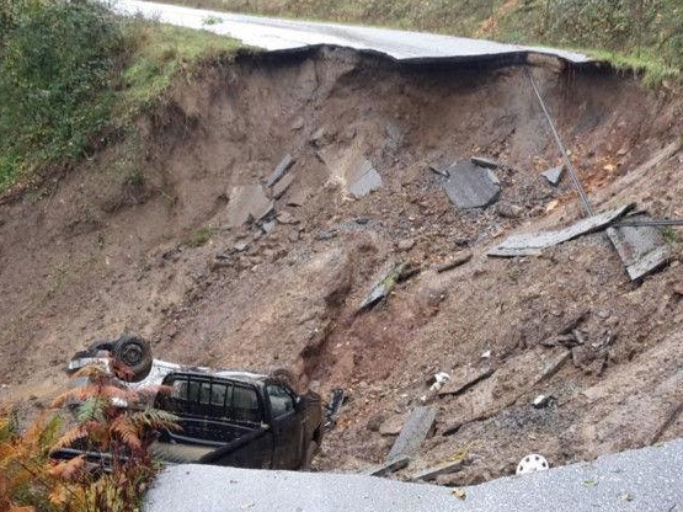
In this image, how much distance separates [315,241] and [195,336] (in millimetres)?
2340

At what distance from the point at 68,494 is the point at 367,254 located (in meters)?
8.24

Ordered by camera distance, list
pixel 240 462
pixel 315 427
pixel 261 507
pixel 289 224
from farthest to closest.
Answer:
pixel 289 224, pixel 315 427, pixel 240 462, pixel 261 507

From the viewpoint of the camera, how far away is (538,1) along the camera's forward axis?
18080mm

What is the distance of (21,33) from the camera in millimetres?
16318

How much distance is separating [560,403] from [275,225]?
25.0 ft

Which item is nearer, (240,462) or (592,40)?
(240,462)

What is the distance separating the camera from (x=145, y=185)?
14913 mm

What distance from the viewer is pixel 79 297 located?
46.2 feet

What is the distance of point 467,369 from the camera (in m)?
9.25

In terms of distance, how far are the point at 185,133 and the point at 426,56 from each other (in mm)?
4594

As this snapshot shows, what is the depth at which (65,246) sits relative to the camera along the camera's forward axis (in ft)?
48.5

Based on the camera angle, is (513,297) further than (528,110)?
No

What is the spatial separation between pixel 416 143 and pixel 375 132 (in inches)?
30.2

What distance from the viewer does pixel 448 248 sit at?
1204 centimetres

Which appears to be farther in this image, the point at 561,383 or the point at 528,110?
the point at 528,110

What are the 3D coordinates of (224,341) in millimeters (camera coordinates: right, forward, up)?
(-1662, 12135, -1201)

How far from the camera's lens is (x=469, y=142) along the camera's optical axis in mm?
13432

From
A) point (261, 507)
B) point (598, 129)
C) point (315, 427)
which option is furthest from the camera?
point (598, 129)

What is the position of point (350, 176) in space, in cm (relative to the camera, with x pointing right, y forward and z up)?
(15, 1418, 136)

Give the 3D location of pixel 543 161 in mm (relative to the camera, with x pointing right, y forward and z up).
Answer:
(3016, 12366, 1411)

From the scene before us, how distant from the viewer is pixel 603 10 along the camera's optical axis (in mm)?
15817

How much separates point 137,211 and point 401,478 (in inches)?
377
